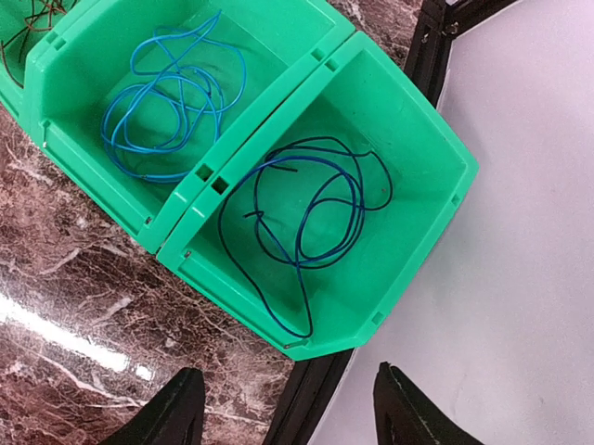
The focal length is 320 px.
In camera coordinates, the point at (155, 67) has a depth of 204 mm.
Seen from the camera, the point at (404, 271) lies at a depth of 175 mm.
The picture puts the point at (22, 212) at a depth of 186 mm.
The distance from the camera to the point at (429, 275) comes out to 250 mm.
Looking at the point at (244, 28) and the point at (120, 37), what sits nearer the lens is the point at (120, 37).
